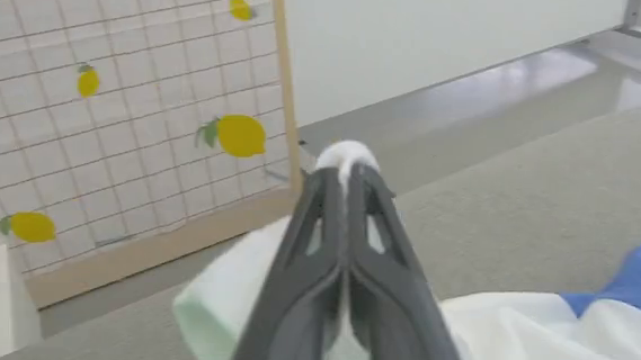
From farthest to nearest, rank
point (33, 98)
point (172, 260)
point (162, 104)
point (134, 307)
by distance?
1. point (172, 260)
2. point (162, 104)
3. point (33, 98)
4. point (134, 307)

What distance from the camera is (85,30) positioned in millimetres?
701

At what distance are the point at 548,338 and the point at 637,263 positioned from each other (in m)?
0.09

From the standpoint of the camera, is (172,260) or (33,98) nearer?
(33,98)

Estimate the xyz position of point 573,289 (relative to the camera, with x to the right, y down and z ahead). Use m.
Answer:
(0.168, 0.072, 0.368)

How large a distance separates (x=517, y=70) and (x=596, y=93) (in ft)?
0.72

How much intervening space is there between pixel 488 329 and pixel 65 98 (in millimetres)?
643

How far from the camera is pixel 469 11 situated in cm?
122.3

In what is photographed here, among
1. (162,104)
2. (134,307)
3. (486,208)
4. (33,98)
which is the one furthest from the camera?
(162,104)

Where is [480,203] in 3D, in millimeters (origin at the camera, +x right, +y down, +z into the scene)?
(134, 19, 464)

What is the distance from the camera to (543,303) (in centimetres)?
31.6

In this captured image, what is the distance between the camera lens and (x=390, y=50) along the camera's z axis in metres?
1.16

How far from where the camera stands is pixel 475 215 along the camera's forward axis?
45.0cm

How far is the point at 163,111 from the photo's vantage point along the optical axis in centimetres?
80.7

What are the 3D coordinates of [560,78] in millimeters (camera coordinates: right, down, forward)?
(652, -280, 1478)

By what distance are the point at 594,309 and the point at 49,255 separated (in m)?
0.77

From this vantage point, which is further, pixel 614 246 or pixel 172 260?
pixel 172 260

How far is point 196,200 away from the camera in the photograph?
2.989ft

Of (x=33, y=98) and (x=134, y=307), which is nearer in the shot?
(x=134, y=307)

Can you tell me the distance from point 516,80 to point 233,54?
37.25 inches

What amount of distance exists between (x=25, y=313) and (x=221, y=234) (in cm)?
32.5

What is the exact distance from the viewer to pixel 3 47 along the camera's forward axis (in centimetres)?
66.5

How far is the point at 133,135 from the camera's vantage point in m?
0.80
